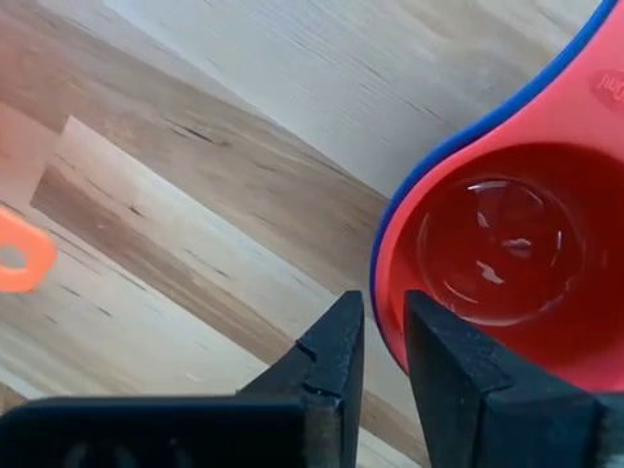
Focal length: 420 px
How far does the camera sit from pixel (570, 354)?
about 111 millimetres
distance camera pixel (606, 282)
about 117 millimetres
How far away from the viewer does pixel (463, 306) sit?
about 147 millimetres
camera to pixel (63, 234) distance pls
about 189 millimetres
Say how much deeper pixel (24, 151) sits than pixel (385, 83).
about 34 millimetres
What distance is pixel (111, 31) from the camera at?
about 165 millimetres
